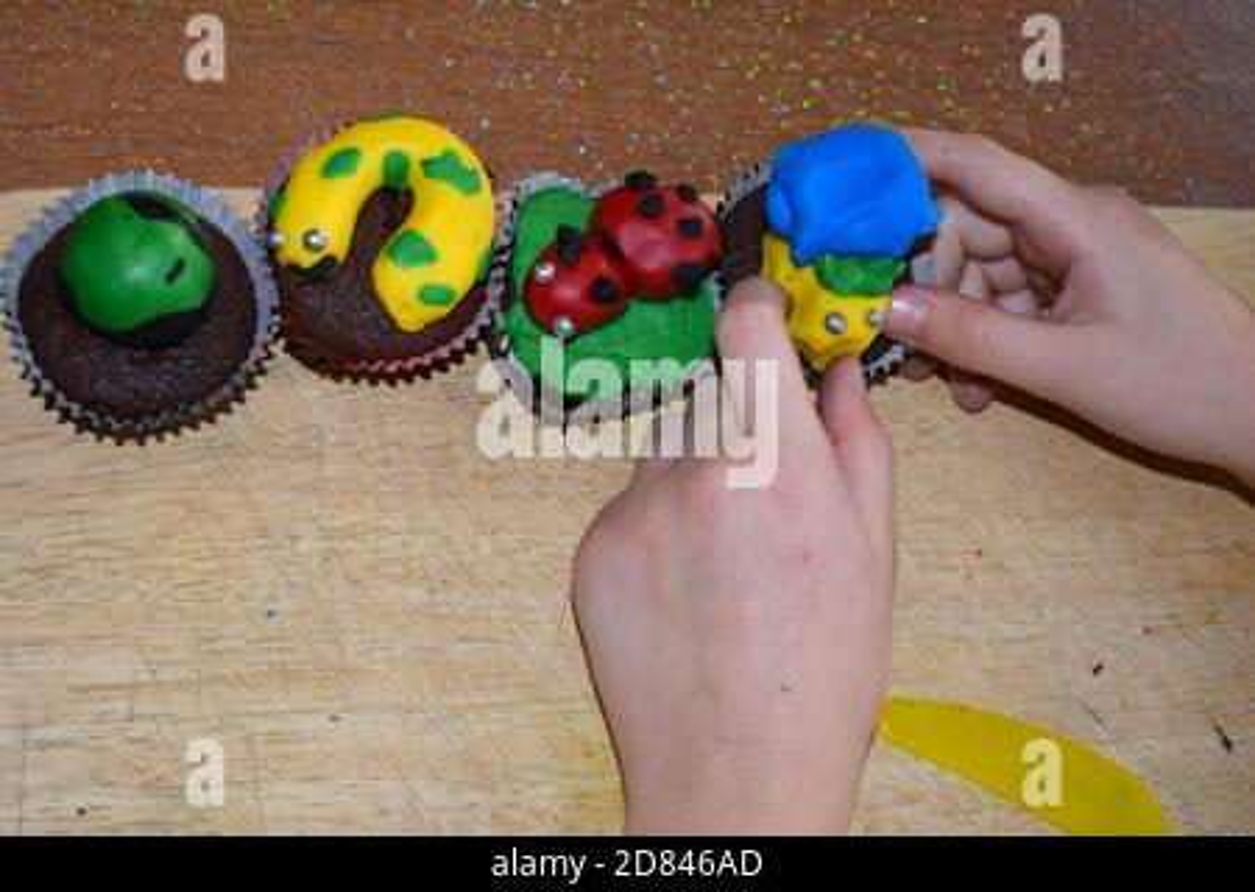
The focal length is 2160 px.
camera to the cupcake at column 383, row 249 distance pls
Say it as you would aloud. Twenty-one inches.
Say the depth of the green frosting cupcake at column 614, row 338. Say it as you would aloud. Twenty-two inches.
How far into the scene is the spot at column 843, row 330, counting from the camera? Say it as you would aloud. Twenty-two inches.
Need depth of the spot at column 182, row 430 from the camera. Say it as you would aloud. Twenty-two inches.
